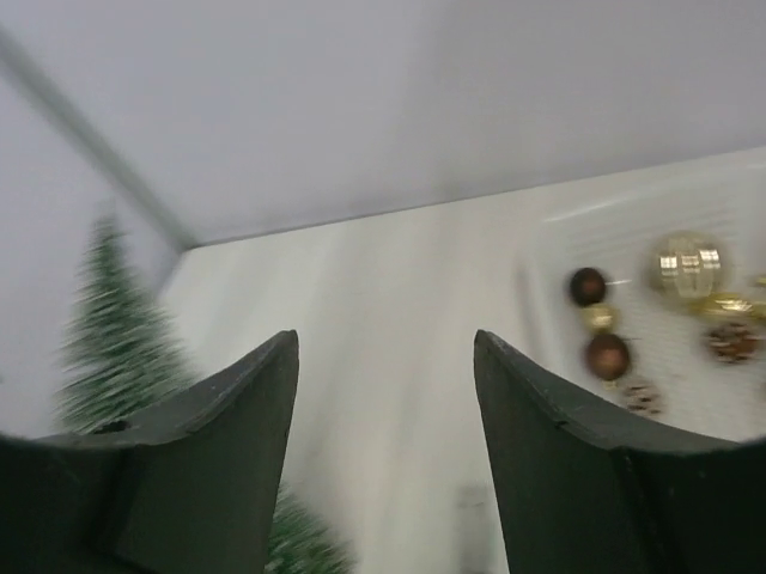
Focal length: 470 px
Distance from the claw tips to the white plastic basket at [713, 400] is estimated at 16.1 inches.
